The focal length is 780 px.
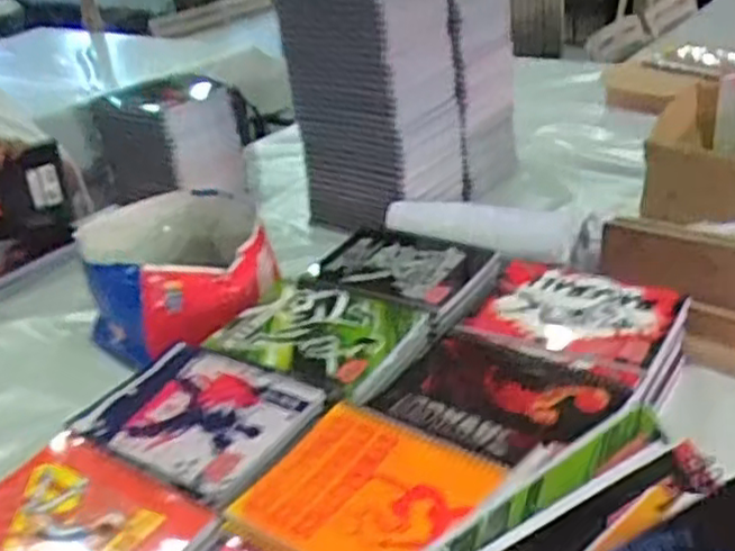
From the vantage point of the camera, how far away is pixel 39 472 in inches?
24.39

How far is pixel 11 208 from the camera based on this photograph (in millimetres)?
1044

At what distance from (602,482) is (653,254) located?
1.707 feet

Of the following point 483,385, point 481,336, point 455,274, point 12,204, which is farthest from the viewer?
point 12,204

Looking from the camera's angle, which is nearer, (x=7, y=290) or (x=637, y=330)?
(x=637, y=330)

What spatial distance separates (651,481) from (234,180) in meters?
0.969

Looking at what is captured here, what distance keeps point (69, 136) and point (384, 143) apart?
21.71 inches

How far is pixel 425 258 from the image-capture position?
2.823ft

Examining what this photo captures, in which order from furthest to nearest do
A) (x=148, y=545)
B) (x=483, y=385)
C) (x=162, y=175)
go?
(x=162, y=175)
(x=483, y=385)
(x=148, y=545)

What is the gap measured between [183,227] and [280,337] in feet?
0.770

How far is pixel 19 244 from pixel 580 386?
771mm

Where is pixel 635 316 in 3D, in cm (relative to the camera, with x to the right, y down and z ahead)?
(25.6, 3.9, 74.7)

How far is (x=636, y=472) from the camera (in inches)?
12.45

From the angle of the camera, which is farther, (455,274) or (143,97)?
(143,97)

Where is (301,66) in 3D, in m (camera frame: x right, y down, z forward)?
(-0.083, -0.263, 0.986)

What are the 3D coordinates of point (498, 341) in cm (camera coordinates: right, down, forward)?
(12.2, 6.1, 73.0)

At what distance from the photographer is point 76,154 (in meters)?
1.225

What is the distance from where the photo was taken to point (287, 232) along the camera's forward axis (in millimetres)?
1081

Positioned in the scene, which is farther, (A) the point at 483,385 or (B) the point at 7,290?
(B) the point at 7,290

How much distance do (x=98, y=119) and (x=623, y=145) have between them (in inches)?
31.89

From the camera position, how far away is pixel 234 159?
1165 millimetres

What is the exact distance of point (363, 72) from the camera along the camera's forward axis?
2.947 feet

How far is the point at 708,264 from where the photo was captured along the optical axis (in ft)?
2.541
